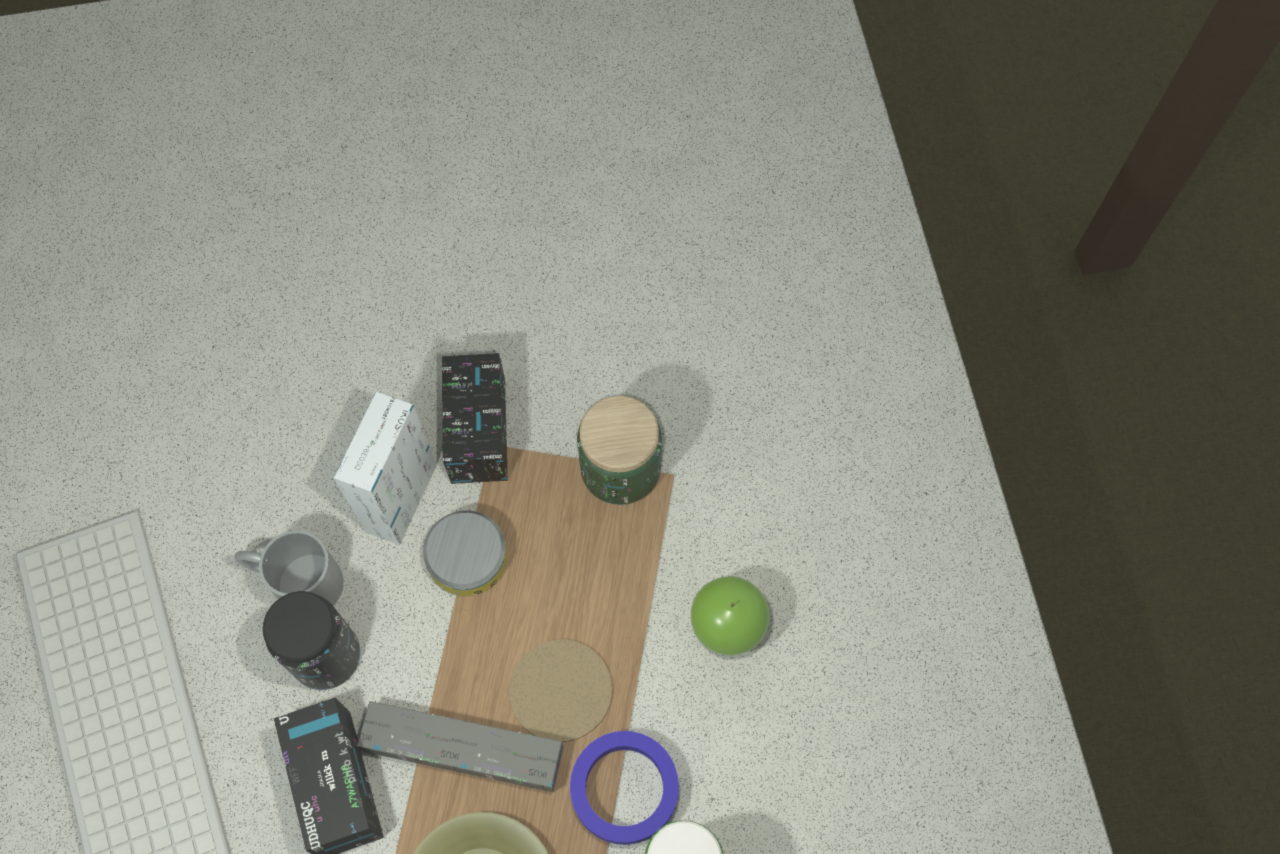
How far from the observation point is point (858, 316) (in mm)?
1567

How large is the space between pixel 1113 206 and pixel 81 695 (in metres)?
1.743

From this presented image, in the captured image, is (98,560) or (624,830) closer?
(624,830)

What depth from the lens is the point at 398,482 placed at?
4.539 feet

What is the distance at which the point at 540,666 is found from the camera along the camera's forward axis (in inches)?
55.36

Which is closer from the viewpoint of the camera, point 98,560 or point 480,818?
point 480,818

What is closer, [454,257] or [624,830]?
[624,830]

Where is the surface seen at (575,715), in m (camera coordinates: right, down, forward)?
(-0.065, 0.290, 1.387)

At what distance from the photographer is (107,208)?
5.328 ft

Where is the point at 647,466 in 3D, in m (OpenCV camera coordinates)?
(0.008, 0.040, 1.400)

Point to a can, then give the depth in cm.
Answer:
[465,553], 142.0 cm

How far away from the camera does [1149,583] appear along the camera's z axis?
225.3cm

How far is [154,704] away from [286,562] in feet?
0.620

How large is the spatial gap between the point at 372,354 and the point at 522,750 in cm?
48.3

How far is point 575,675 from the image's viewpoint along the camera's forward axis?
140.3 cm

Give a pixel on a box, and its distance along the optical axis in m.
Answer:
(461,746), 1.346 m

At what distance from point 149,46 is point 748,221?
2.550ft

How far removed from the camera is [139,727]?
137.4cm

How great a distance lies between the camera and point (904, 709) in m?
1.395
